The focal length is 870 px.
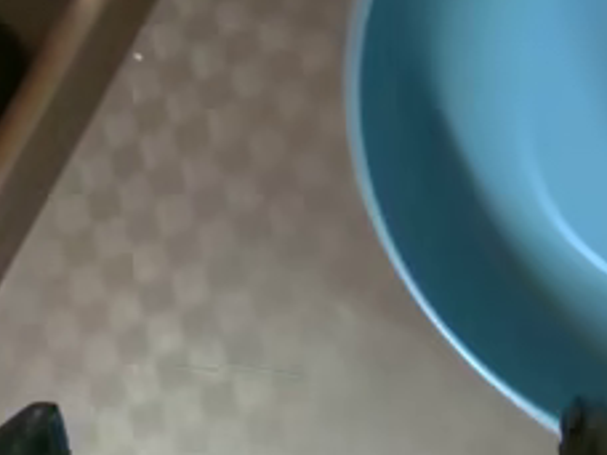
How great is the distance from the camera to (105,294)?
29.6 cm

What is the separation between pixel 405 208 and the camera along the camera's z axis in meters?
0.240

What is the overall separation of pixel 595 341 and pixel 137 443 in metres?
0.146

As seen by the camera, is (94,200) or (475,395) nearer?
(475,395)

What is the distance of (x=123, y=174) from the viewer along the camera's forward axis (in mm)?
302

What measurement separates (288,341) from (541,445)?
0.081m

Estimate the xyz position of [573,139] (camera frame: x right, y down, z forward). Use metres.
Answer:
(0.081, -0.027, 0.259)

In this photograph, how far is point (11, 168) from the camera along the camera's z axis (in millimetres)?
308

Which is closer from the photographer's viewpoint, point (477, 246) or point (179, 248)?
point (477, 246)

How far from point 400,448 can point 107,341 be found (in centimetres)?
10.3

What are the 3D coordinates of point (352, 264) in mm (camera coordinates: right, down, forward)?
(15, 11, 274)

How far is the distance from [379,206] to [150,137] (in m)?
0.105

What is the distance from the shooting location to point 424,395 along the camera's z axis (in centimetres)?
26.1

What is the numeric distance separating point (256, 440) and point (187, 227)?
0.073 meters

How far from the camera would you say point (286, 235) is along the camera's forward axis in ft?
0.922

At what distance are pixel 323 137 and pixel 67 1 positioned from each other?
0.118 metres

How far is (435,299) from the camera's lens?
225 mm

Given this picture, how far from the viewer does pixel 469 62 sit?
0.270m

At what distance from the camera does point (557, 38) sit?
0.265m

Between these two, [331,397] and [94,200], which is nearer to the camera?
[331,397]

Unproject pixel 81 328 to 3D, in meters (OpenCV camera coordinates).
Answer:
(-0.076, 0.034, 0.297)
